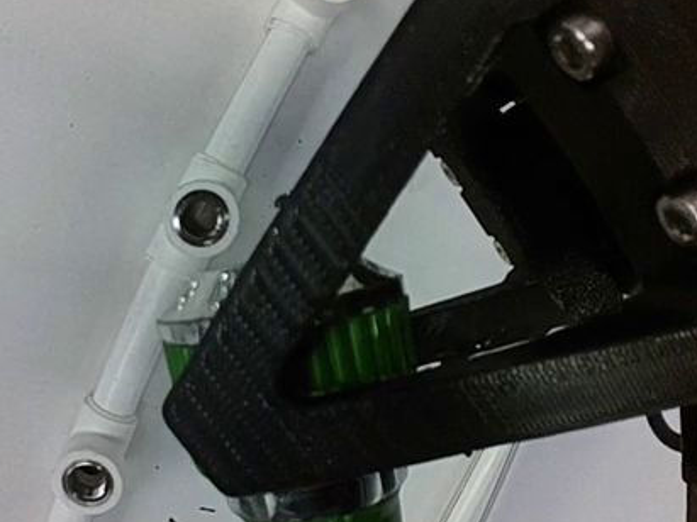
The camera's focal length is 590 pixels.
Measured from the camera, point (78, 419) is 29.8 cm away.
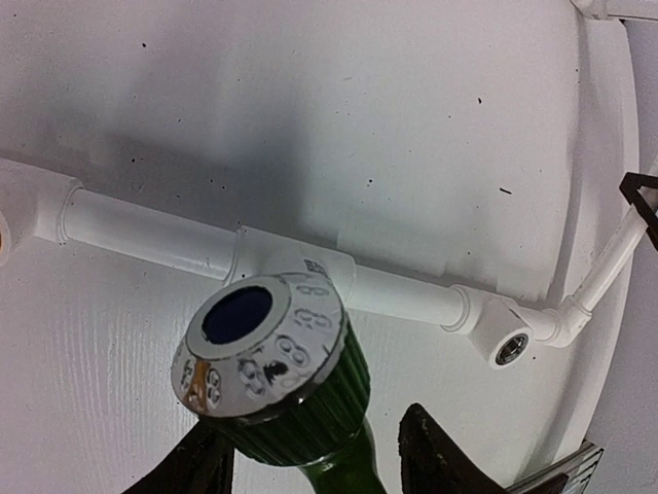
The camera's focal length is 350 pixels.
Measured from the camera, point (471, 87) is 24.1 cm away.
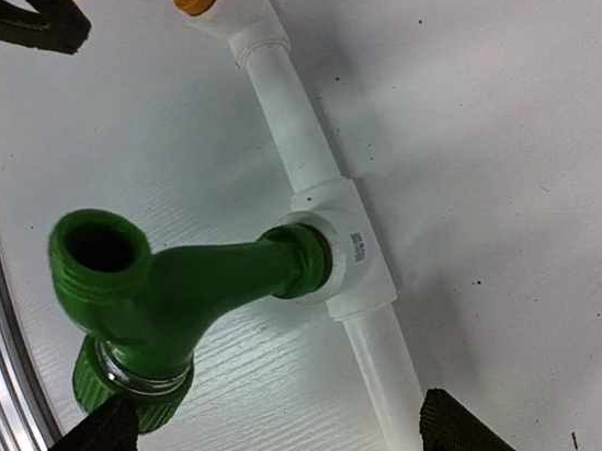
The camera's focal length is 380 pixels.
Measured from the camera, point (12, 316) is 23.7 cm away.
